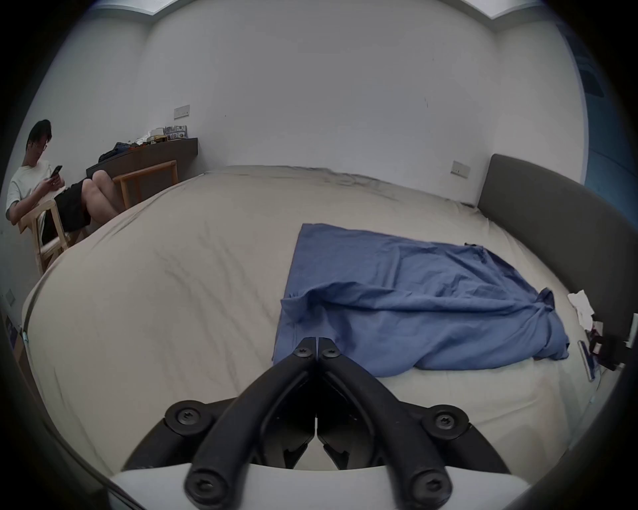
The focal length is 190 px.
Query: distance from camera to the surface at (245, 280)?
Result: about 0.265 meters
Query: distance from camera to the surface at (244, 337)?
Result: about 0.189 meters
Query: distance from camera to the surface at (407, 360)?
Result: about 0.170 meters
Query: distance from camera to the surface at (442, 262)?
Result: about 0.360 meters
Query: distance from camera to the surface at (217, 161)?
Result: about 1.188 meters
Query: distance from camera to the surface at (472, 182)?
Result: about 1.085 meters
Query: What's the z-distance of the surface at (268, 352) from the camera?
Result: about 0.179 meters
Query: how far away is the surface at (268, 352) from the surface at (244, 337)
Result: about 0.034 meters
